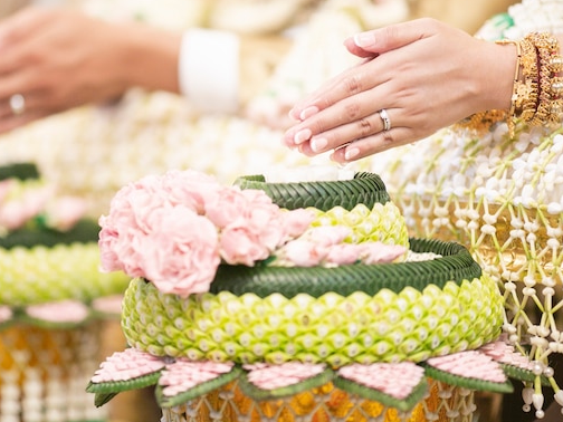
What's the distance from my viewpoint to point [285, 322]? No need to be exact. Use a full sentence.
The distance between the lens and point [285, 322] is 81 centimetres.
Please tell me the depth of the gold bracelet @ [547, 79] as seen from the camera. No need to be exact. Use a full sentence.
The estimated depth of the gold bracelet @ [547, 79] from the camera is 91 centimetres.
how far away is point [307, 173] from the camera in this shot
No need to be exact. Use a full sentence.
In camera coordinates, point [307, 173] has a depth of 88 centimetres.
